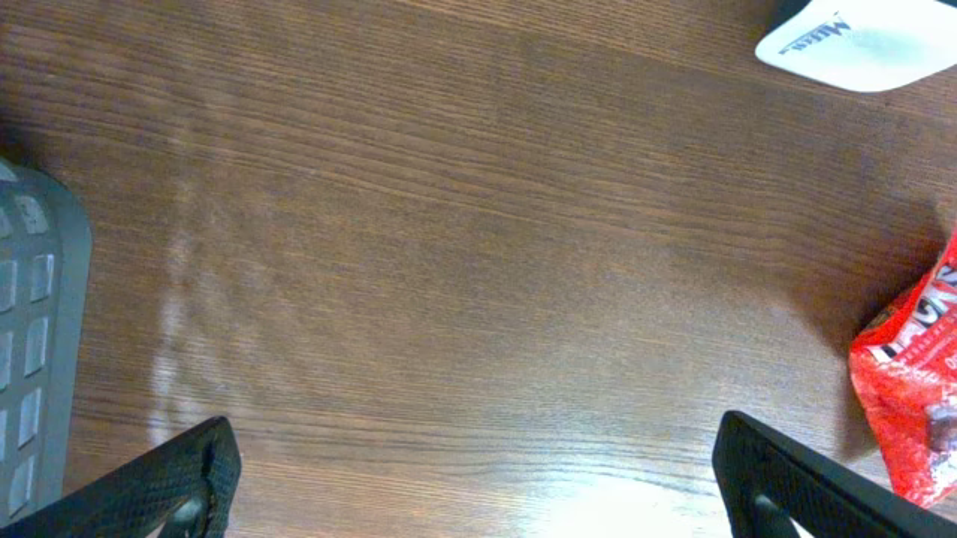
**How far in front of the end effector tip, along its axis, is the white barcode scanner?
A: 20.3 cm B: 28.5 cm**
A

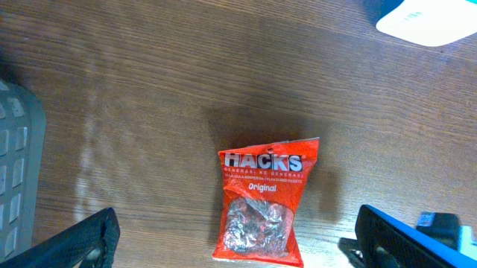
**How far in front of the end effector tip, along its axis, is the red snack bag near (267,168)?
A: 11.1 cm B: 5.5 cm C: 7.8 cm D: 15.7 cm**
D

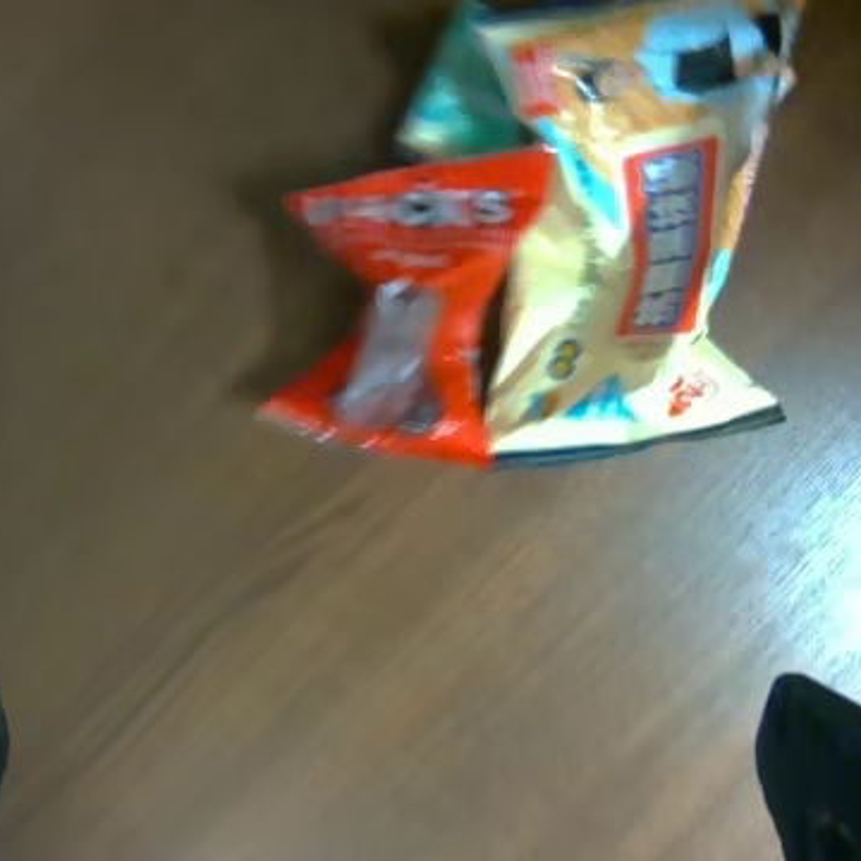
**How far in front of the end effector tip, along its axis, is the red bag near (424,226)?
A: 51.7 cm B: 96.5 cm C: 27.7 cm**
C

